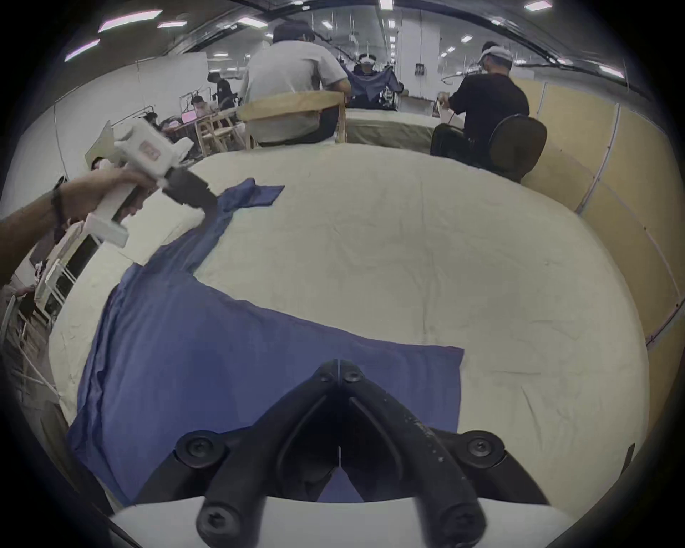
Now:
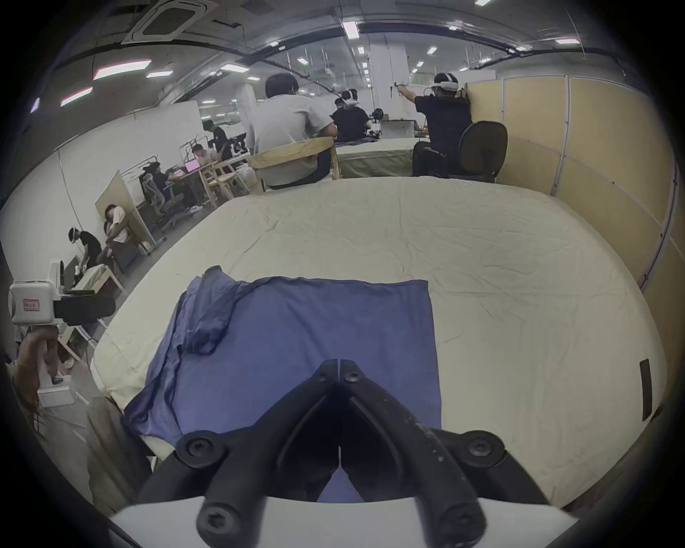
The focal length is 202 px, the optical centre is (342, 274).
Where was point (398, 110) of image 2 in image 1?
[420, 89]
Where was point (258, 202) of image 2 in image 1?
[239, 160]
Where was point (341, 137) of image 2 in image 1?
[354, 103]
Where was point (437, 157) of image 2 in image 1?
[463, 142]
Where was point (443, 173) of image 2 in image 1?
[466, 161]
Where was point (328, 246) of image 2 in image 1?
[304, 242]
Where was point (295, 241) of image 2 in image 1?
[259, 225]
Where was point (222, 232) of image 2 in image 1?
hidden
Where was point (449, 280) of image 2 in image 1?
[491, 347]
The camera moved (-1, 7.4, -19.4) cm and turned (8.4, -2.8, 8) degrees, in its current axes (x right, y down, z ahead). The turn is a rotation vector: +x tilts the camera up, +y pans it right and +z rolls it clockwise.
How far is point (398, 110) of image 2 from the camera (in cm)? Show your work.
In image 1: (420, 89)
Lens distortion: too large to triangulate
Depth by eye ≈ 437.3 cm
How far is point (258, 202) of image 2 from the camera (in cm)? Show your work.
In image 1: (239, 160)
Lens distortion: too large to triangulate
Depth by eye ≈ 90.7 cm
